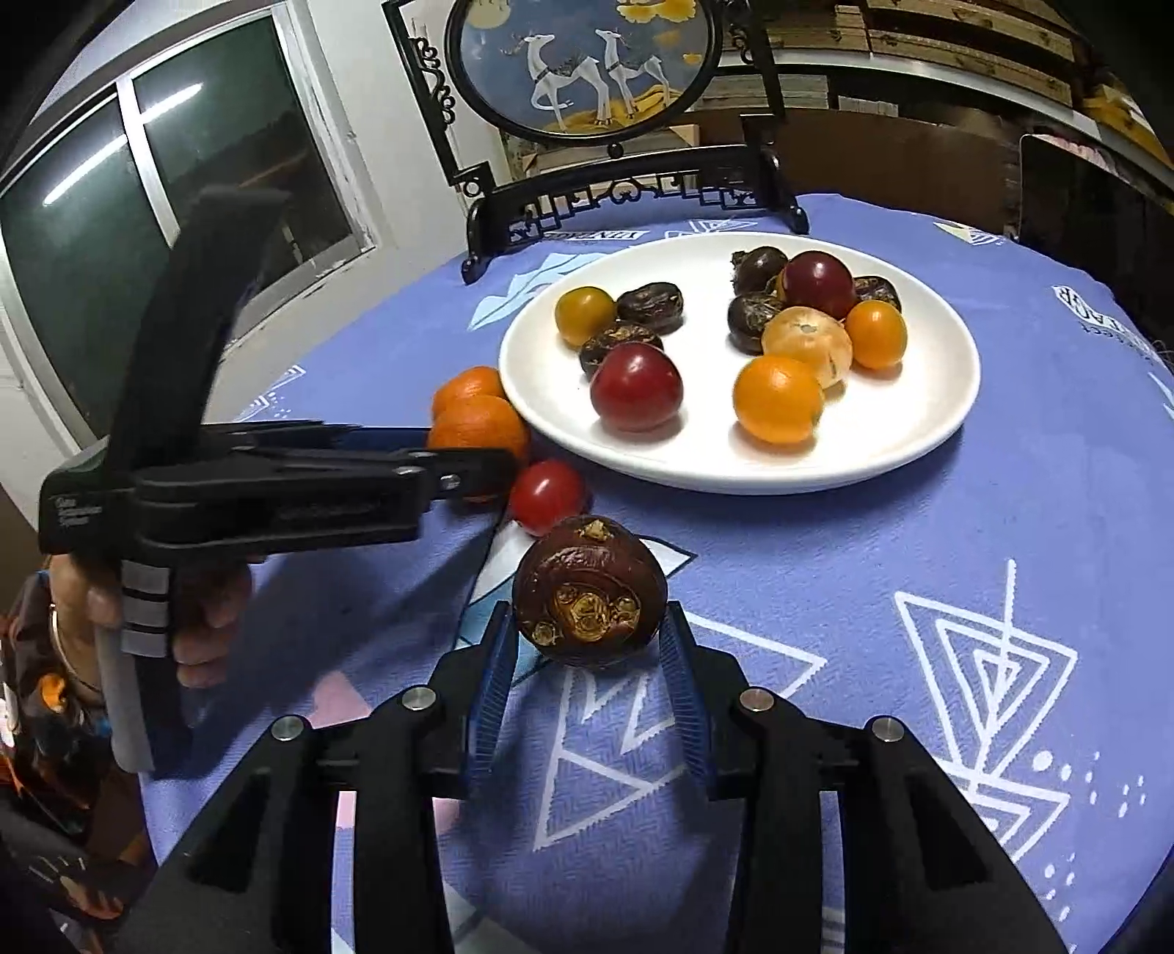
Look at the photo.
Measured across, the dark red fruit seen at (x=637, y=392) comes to 38 millimeters.
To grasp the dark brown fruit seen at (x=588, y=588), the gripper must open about 40 millimeters.
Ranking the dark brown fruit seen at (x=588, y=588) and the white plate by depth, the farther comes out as the white plate.
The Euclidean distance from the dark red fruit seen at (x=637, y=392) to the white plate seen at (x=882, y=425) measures 111 millimeters.
